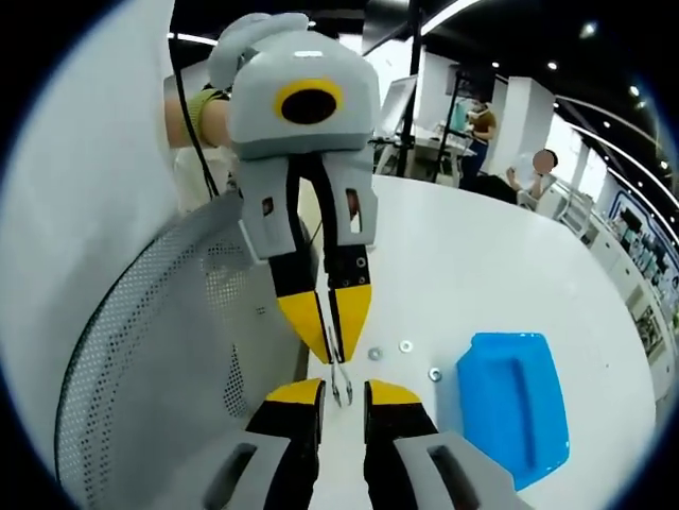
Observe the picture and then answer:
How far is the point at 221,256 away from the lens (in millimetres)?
168

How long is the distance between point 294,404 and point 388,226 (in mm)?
380

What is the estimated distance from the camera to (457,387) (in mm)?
195

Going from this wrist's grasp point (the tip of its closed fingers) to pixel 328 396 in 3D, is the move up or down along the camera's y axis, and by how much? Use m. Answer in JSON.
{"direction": "down", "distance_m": 0.054}

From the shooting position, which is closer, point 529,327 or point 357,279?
point 357,279

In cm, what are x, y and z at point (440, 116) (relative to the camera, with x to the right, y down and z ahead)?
(184.7, -292.9, 313.3)

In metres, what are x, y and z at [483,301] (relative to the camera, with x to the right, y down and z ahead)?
(0.212, 0.042, 0.288)

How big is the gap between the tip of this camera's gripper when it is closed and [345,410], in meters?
0.08

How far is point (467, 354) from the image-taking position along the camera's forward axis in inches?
7.73

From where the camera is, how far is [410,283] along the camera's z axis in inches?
12.04

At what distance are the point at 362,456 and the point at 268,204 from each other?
207 millimetres

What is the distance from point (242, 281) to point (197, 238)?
2.25 inches

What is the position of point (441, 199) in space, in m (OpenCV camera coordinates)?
(0.274, -0.203, 0.549)

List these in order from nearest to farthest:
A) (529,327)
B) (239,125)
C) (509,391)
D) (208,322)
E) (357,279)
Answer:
(239,125), (357,279), (208,322), (509,391), (529,327)

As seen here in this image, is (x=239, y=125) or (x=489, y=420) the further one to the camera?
(x=489, y=420)

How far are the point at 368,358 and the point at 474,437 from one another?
5.47 inches

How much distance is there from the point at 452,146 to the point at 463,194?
5.013ft

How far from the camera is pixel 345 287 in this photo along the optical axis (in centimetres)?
11.7

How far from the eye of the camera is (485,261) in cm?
36.1

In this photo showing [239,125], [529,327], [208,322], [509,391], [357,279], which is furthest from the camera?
[529,327]

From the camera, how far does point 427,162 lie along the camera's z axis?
2272mm

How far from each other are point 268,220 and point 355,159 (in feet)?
0.20

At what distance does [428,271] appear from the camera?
0.33 meters

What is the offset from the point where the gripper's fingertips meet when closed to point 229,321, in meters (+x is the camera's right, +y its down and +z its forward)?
(-0.098, -0.022, 0.043)

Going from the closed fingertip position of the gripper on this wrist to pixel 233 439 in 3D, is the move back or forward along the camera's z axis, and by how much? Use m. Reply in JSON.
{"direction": "back", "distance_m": 0.079}

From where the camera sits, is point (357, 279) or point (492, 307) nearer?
point (357, 279)

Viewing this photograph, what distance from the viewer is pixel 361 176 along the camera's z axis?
11.9 cm
